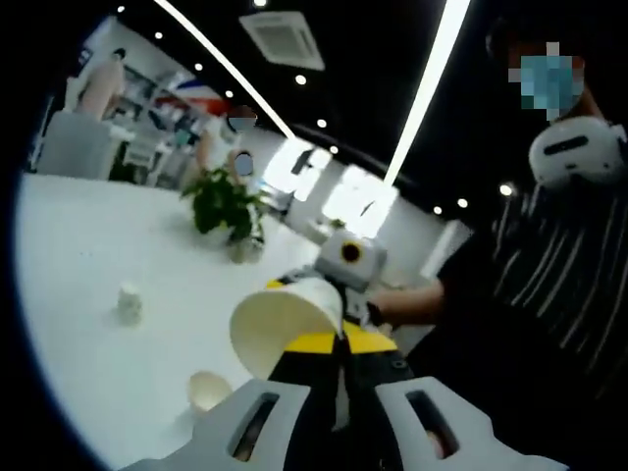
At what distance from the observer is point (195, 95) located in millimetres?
3281

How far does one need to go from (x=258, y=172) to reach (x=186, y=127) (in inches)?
104.28

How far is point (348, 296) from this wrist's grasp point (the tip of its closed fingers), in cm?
13.6

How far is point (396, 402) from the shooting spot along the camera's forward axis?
48 millimetres

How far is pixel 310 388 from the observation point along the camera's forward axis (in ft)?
0.202

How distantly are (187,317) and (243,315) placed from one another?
1.445 feet

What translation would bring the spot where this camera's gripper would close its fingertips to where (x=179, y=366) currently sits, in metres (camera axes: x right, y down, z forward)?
(-0.296, 0.190, 0.137)

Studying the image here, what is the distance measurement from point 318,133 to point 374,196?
2160 mm

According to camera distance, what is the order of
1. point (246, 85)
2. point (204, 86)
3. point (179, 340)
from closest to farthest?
point (179, 340) < point (246, 85) < point (204, 86)

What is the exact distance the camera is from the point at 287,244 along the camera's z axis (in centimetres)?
150.9

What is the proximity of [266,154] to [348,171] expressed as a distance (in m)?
2.394

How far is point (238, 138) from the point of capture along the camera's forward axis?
146.0cm

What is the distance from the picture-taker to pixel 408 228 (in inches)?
205.48

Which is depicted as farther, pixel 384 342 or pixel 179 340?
pixel 179 340

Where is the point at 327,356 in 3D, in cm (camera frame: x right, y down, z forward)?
(-0.3, 5.3, 8.5)

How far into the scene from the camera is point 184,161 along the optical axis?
2.240 meters

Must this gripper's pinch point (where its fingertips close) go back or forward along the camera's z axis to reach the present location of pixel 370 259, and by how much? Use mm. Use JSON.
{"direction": "forward", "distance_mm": 138}

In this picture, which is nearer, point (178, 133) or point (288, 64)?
point (288, 64)

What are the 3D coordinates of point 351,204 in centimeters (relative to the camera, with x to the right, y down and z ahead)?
(44.1, -93.7, 532.1)

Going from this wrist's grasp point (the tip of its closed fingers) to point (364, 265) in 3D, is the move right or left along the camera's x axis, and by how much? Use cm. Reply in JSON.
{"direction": "right", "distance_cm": 4.0}

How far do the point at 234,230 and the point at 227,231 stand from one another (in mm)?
31

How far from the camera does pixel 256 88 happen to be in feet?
10.572

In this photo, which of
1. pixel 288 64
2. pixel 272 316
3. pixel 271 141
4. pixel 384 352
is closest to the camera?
pixel 384 352

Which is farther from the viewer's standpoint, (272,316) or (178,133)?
(178,133)

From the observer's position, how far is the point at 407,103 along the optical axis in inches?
99.06

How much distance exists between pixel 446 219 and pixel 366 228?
2.291 m

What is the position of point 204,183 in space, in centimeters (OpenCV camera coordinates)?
(-51.1, -22.8, 68.4)
